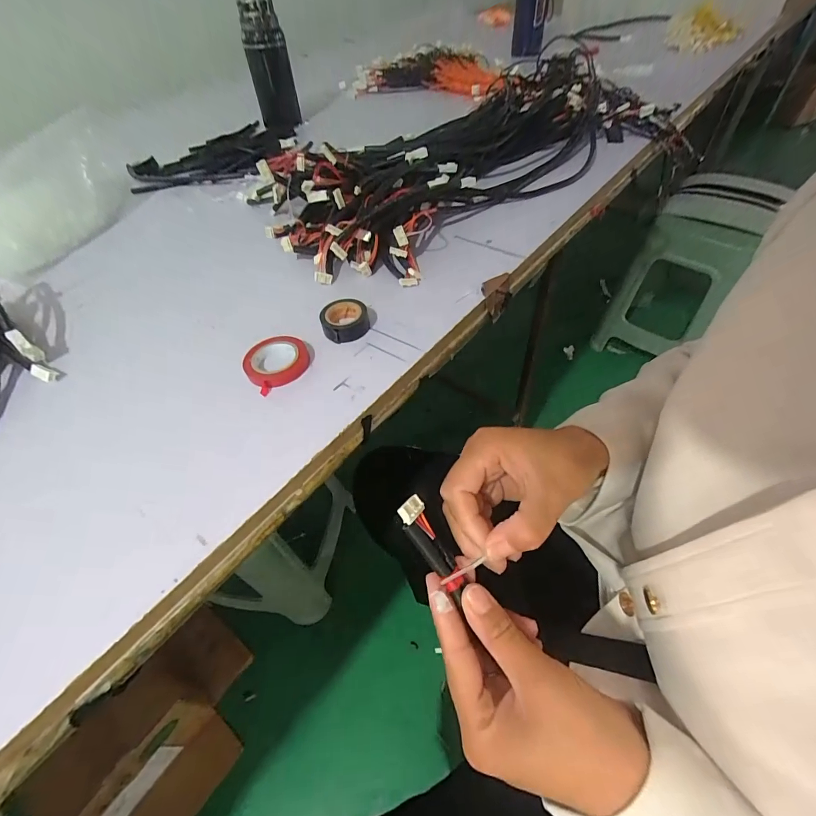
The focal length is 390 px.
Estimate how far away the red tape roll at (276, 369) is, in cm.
37.2
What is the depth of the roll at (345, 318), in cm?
39.4
